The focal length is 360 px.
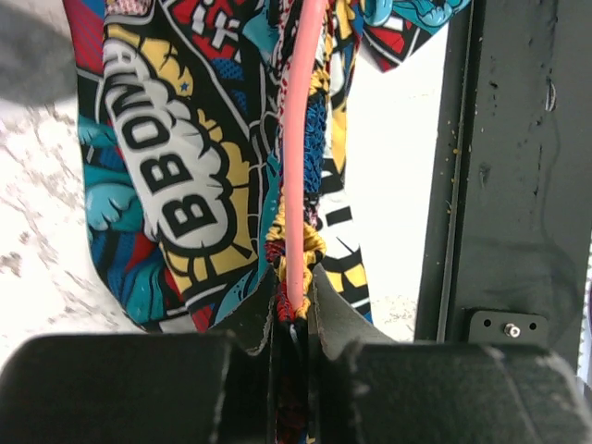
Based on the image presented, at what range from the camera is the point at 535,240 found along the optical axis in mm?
301

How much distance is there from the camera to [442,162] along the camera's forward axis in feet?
0.986

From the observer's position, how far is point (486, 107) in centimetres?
29.8

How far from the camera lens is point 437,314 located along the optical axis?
301 millimetres

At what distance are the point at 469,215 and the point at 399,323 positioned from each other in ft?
0.349

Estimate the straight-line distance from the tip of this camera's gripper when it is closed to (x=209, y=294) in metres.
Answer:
0.097

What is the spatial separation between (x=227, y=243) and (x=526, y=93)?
27.2 centimetres

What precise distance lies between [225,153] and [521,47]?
0.260m

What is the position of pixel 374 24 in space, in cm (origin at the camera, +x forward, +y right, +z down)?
(26.0, 5.3, -14.4)

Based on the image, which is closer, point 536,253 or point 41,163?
point 41,163

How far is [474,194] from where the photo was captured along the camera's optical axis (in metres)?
0.300

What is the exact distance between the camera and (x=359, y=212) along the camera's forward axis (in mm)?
290

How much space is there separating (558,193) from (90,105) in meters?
0.371

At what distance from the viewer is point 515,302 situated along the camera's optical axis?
301 millimetres

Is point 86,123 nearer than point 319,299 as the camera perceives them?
No

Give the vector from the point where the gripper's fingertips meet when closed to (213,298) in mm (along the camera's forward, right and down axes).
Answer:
(75, -53, 28)

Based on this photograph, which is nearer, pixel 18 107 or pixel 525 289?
pixel 18 107

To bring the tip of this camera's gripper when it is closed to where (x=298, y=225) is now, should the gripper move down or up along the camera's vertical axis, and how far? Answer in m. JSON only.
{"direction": "up", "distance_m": 0.018}

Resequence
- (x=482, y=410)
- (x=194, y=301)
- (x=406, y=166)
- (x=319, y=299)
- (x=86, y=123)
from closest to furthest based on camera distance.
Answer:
(x=482, y=410)
(x=319, y=299)
(x=194, y=301)
(x=86, y=123)
(x=406, y=166)

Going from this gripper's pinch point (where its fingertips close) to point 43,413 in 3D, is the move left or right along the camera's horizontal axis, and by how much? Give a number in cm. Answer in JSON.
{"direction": "left", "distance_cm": 2.0}

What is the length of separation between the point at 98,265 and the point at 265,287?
19.9cm

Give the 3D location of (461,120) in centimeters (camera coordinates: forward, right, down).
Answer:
(30.2, 13.4, -8.6)

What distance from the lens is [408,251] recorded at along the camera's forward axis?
0.295m

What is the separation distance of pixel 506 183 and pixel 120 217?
30.4 cm

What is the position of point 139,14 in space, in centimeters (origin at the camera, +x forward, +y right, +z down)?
(23.5, -10.6, -13.7)

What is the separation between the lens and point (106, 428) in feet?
0.097

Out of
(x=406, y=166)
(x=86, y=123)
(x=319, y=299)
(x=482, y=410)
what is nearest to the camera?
(x=482, y=410)
